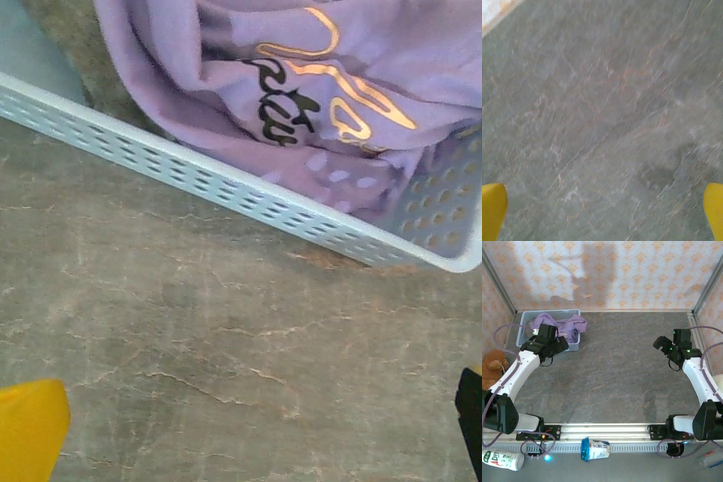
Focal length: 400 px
Measured at the fingertips, my distance to the T-shirt at <390, 50> is 165 millimeters.
